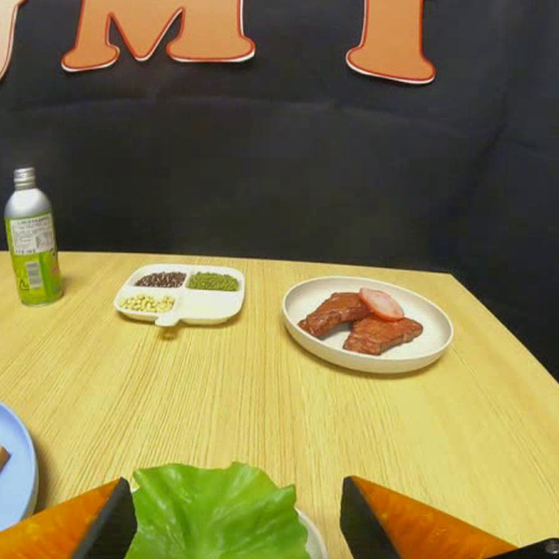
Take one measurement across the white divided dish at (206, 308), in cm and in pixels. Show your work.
Actual size ≈ 16.4 cm
Edges: (118, 291), (244, 296)
Size in pixels = √((244 - 118)² + (296 - 291)²) = 126 px
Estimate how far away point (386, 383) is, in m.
0.38
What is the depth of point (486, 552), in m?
0.08
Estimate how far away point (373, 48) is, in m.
0.51
